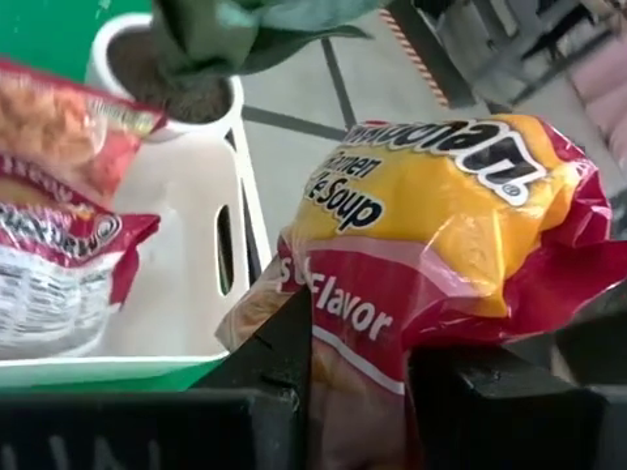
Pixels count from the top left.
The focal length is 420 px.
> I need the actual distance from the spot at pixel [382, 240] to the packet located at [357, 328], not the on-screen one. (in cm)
1.6 centimeters
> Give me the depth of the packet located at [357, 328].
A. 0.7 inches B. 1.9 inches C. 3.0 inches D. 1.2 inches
C
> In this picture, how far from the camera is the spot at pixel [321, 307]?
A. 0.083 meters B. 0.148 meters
A
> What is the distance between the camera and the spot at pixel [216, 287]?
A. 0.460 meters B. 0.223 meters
B
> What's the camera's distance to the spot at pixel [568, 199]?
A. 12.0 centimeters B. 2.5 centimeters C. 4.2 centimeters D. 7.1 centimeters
D
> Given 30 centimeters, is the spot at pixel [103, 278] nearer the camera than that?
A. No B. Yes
B
